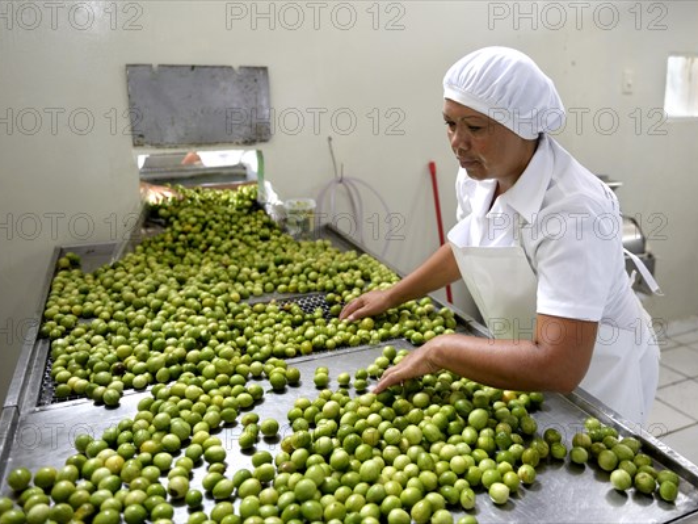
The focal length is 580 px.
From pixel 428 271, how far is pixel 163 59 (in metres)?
2.10

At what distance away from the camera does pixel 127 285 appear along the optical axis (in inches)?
102

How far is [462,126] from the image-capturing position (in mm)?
1690

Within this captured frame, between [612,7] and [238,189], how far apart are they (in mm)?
3247

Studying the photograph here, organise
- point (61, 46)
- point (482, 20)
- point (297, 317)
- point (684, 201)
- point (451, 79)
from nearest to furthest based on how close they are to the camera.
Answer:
point (451, 79)
point (297, 317)
point (61, 46)
point (482, 20)
point (684, 201)

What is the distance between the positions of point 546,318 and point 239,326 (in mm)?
1188

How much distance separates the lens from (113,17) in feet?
10.5

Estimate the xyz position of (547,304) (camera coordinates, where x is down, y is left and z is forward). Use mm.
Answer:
(111, -523, 1520)

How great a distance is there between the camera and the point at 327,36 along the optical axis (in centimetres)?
369

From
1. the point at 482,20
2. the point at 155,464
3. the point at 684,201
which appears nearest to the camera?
the point at 155,464

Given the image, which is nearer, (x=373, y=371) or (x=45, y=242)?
(x=373, y=371)

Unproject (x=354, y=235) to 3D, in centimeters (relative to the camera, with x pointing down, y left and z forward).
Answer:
(-19, -4, 414)

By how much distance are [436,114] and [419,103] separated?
0.17 m

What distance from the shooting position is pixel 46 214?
333cm

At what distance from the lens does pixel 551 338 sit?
1.48 m

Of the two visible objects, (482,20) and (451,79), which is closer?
(451,79)

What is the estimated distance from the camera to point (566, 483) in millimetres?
1383

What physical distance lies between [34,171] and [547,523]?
124 inches

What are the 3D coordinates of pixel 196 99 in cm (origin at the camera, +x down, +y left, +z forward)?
(-96, 90, 344)

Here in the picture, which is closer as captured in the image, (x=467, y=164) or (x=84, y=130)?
(x=467, y=164)

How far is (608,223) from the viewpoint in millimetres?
1598

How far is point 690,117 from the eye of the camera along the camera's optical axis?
511 centimetres

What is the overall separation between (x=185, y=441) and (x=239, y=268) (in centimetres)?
134
